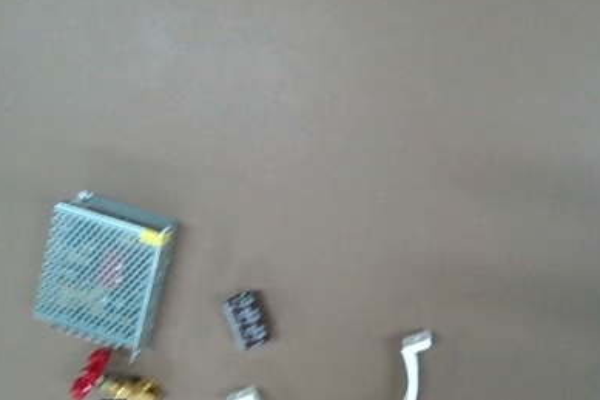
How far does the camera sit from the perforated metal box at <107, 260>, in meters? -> Around 0.527 m.
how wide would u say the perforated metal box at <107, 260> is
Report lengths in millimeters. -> Around 106 mm.
